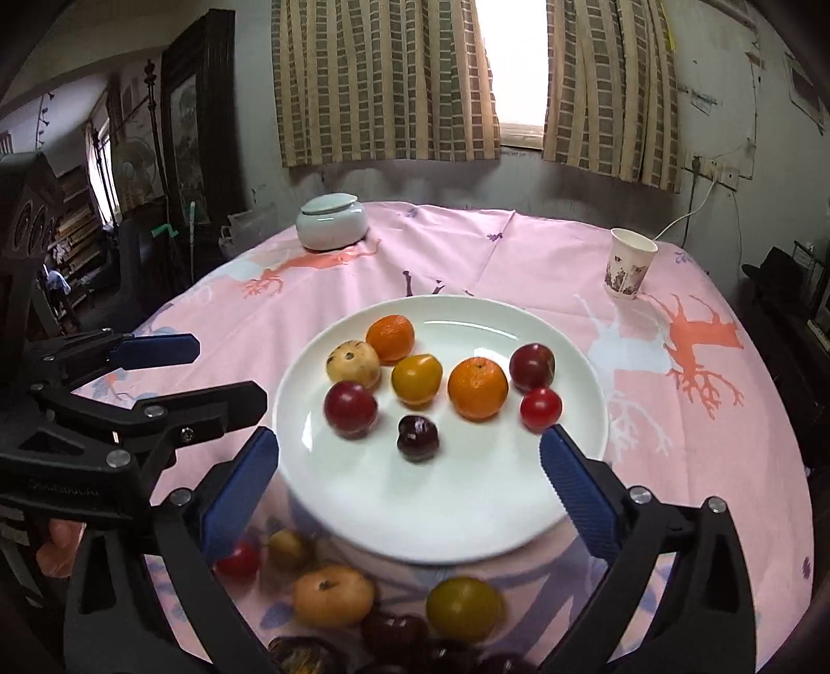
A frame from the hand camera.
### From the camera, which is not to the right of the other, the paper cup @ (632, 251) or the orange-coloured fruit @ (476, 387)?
the orange-coloured fruit

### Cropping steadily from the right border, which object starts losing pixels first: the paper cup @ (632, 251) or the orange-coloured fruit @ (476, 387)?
the paper cup

